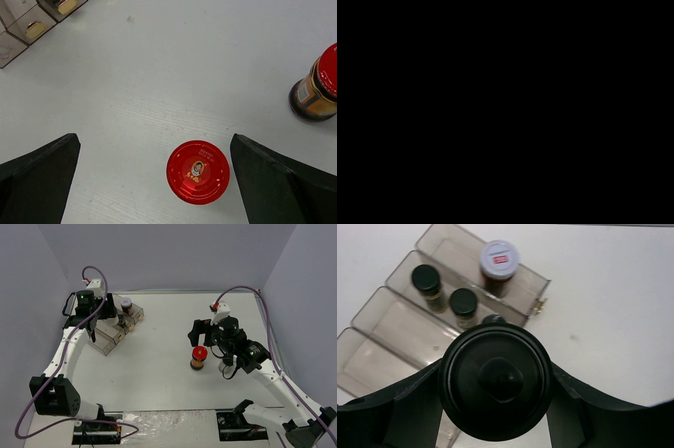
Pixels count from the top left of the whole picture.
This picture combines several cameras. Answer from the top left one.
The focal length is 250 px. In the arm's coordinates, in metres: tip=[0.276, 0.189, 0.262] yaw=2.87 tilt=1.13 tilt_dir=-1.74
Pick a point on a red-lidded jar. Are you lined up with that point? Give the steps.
Red-lidded jar: at (198, 172)
Going straight down, the gripper lands at: (182, 153)
Error right in the picture ≈ 0.015 m
Error up in the picture ≈ -0.019 m
Picture right, in the arm's axes = (cos(yaw), sin(yaw)) = (cos(2.87), sin(2.87)) = (-0.963, 0.268)
Picture up, in the arm's axes = (-sin(yaw), cos(yaw)) = (-0.268, -0.963)
Move = error right * picture right + error up * picture up = 0.015 * (-0.963, 0.268) + (-0.019) * (-0.268, -0.963) = (-0.009, 0.022) m
New position = tip + move = (0.276, 0.189) + (-0.009, 0.022) = (0.267, 0.211) m
Length of the move = sqrt((-0.009)^2 + 0.022^2) = 0.024 m
Lined up (within 0.02 m)? 0.024 >= 0.02, so no
